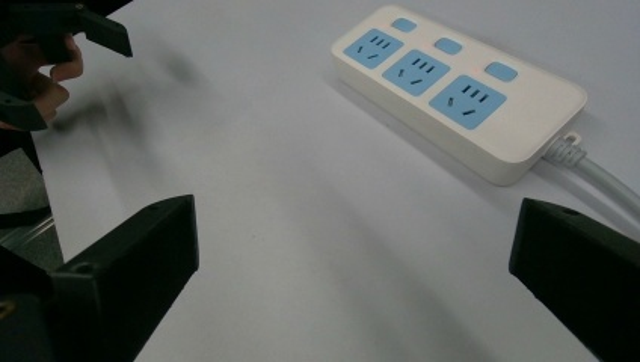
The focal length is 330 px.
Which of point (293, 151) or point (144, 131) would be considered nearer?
point (293, 151)

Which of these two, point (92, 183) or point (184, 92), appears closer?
point (92, 183)

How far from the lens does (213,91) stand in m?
0.312

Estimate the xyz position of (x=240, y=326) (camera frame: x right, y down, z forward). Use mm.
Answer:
(-48, 88, 199)

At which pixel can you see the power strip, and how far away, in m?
[458,86], 0.206 m

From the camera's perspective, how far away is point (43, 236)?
1.251 meters

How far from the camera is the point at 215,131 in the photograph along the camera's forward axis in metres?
0.285

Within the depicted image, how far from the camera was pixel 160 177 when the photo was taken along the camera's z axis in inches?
10.85

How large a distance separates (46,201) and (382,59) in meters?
1.629

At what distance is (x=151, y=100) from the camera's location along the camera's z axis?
32.9 cm

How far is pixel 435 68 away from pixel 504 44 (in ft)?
0.257

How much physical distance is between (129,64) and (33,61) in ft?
0.339

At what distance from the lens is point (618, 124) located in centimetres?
19.9

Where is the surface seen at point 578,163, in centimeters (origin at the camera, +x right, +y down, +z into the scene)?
(14.3, -1.0, 17.8)

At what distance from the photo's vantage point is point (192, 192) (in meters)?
0.259

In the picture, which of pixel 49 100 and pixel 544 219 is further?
pixel 49 100

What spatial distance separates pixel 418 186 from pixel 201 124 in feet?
0.644

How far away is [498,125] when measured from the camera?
7.34 inches
